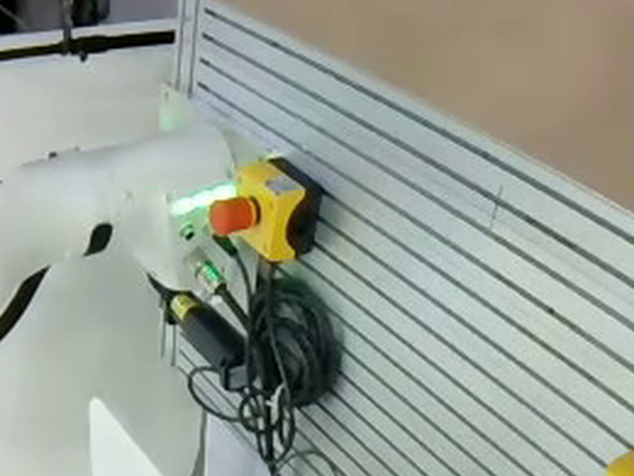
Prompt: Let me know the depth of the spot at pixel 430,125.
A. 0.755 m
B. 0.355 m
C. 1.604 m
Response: A.

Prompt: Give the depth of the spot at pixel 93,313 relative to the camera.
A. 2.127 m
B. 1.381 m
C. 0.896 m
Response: A.

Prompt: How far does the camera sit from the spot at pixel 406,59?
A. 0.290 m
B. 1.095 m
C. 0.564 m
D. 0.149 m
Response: C.

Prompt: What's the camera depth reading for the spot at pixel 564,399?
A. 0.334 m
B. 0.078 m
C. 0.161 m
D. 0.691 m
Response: D.

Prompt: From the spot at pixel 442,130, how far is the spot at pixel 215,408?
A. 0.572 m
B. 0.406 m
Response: A.

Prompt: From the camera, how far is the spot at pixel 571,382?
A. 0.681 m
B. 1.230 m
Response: A.

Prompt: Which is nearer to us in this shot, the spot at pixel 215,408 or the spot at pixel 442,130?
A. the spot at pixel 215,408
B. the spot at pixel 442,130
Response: B.

